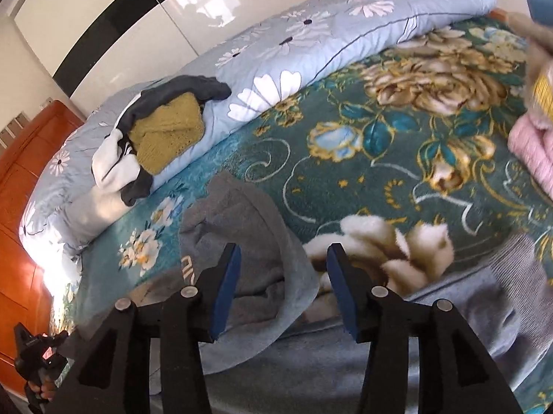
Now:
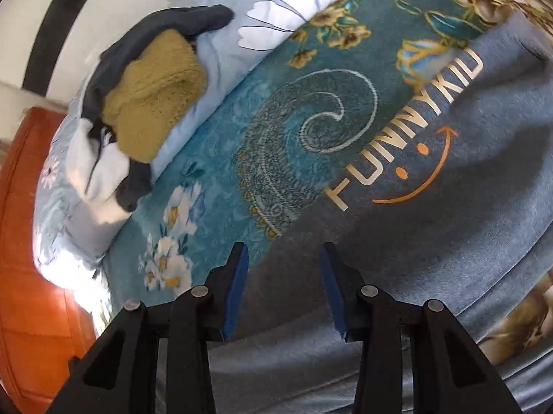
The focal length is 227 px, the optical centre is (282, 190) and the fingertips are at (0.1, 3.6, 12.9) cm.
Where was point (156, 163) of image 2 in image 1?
[157, 178]
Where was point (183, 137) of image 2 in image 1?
[180, 166]
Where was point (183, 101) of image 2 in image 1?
[186, 141]
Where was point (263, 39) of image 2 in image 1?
[242, 114]
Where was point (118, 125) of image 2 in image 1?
[141, 144]
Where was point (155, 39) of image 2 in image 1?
[180, 96]
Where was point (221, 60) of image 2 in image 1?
[215, 122]
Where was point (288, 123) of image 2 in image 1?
[241, 166]
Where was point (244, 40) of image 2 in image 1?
[231, 113]
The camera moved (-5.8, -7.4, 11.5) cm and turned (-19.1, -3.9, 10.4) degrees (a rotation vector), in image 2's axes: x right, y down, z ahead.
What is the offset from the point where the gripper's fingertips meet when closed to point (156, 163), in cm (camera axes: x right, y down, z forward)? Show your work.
Same point in image 1: (157, 178)
Lens distortion: too large to triangulate
Depth by eye ~ 27.9 cm
Right of the camera ~ -17.4 cm
Down from the camera ~ -3.7 cm
Offset = (right, down, depth) - fingertips = (-17.4, -3.7, 27.9) - (0.1, 3.6, 12.9) = (-17.5, -7.3, 15.0) cm
Would the fingertips close on that exact spot? no
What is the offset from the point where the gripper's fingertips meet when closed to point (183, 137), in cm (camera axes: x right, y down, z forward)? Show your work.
Same point in image 1: (180, 166)
Lens distortion: too large to triangulate
Depth by eye ~ 26.7 cm
Right of the camera ~ -12.6 cm
Down from the camera ~ -6.8 cm
Offset = (right, down, depth) - fingertips = (-12.6, -6.8, 26.7) - (0.1, 3.6, 12.9) = (-12.7, -10.4, 13.8) cm
Would the fingertips close on that exact spot? no
